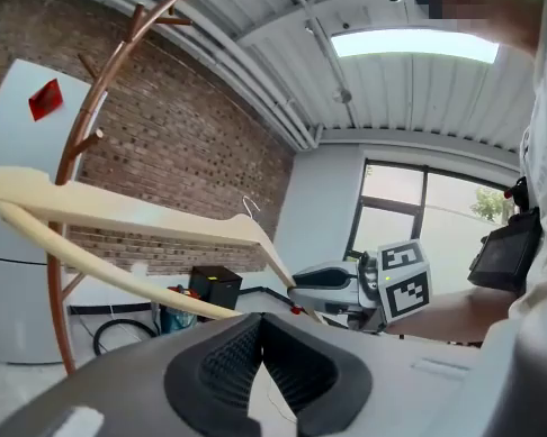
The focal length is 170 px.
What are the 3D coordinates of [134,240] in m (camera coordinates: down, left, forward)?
(0.179, 1.184, 1.172)

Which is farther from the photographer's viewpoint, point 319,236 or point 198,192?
point 319,236

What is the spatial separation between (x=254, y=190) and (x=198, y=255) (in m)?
1.132

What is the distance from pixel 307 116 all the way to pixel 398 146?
1406mm

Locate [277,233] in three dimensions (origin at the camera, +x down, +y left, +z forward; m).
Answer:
(0.252, -0.069, 2.914)

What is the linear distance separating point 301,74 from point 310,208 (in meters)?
1.850

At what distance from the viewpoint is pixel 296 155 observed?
300.6cm

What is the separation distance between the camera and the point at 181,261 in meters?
1.579

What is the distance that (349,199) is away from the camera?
7.873 feet

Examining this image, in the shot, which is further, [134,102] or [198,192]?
[198,192]

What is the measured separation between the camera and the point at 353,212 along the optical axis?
2364 millimetres

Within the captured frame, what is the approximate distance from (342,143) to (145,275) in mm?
3193

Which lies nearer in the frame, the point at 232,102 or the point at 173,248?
the point at 173,248

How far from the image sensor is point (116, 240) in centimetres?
104.6

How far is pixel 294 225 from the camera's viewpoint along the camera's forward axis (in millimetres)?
2779

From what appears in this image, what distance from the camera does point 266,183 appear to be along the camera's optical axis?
2467mm

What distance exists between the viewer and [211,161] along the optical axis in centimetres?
167.1

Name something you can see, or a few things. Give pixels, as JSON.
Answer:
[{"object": "wire hook", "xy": [249, 205]}]
